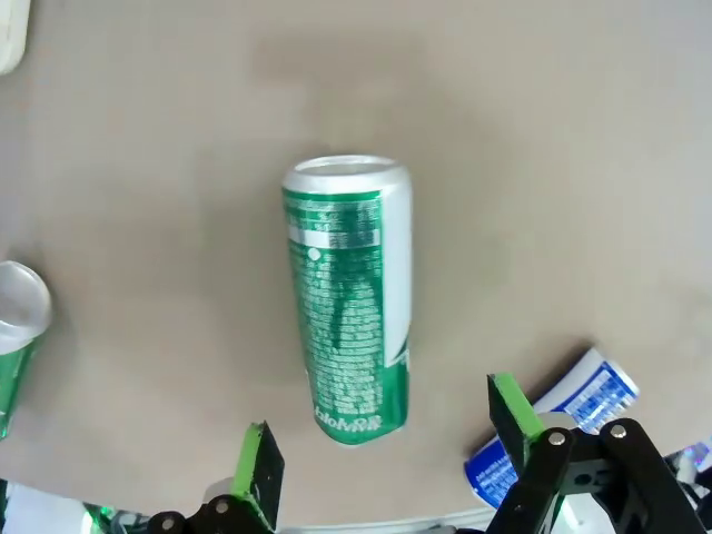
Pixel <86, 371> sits 21.5 centimetres from the camera.
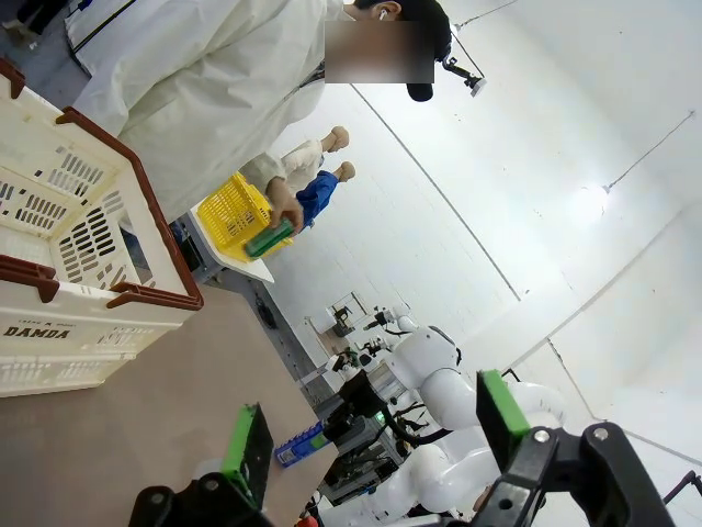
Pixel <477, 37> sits 420.4 centimetres from the camera.
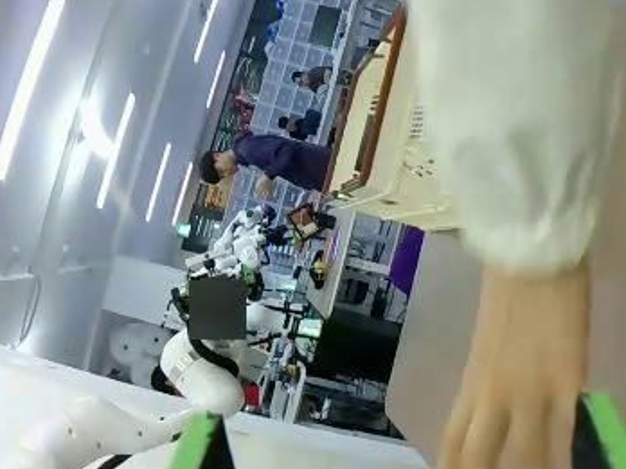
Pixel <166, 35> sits 470.9 centimetres from the camera.
